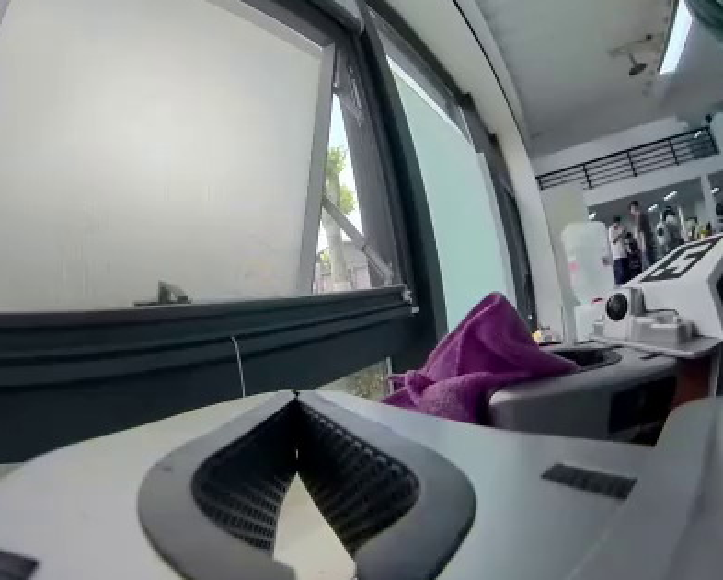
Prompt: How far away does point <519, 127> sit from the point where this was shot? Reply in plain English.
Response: It's 291.2 centimetres away.

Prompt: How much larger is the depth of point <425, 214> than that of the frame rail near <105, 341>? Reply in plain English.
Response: I'd say 45.7 centimetres.

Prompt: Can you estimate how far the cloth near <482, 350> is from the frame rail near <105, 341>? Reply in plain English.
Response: roughly 27.4 centimetres

